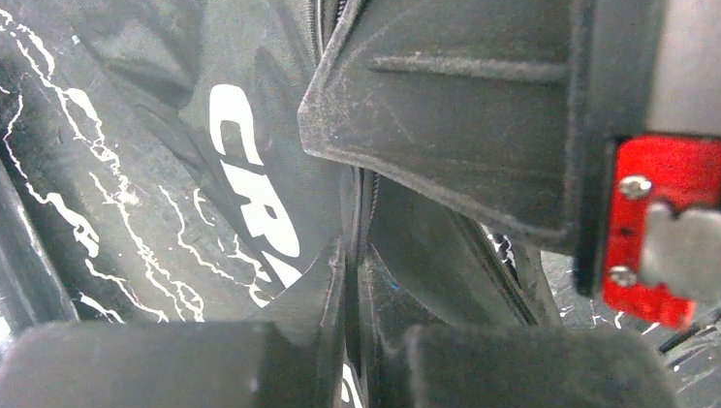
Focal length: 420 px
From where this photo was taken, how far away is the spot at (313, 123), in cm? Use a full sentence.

In camera coordinates, the spot at (313, 123) has a depth of 10.8 centimetres.

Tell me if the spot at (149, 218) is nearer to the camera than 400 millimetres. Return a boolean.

True

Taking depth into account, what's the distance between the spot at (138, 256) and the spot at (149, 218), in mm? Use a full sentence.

In the real scene, the spot at (138, 256) and the spot at (149, 218) are separated by 29 millimetres, point to point.

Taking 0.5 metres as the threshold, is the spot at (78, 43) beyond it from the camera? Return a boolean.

False

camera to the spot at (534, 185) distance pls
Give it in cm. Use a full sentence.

The camera sees the spot at (534, 185) at a depth of 6.8 centimetres.

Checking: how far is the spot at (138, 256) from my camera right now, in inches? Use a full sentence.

Measured from the camera, the spot at (138, 256) is 11.5 inches away.

